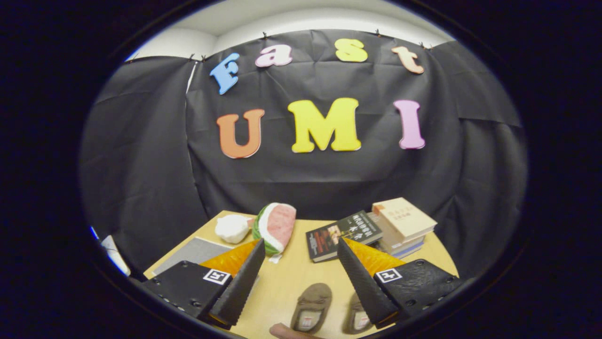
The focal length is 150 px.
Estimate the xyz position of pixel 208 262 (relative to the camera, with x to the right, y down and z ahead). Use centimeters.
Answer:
(-7.8, 8.4, 8.0)

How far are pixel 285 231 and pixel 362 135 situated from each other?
622 millimetres

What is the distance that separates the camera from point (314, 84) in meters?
0.69

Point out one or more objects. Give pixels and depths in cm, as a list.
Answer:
- wooden table [287, 282]: 34.8 cm

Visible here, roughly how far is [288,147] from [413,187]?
75.9 centimetres

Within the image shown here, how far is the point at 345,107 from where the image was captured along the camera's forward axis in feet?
2.27

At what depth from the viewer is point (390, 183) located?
72.7 centimetres

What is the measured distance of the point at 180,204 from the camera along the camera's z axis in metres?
0.78

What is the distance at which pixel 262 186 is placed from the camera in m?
0.86

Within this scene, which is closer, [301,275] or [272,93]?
[301,275]

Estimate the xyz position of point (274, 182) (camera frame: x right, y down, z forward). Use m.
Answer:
(-0.174, 0.069, 0.840)

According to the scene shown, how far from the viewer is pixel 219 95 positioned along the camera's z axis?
78.3cm

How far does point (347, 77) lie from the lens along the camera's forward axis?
2.131 ft

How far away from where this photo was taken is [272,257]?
1.524 feet

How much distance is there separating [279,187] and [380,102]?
781 millimetres

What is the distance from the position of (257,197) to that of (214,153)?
1.453ft

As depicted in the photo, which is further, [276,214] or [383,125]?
[383,125]
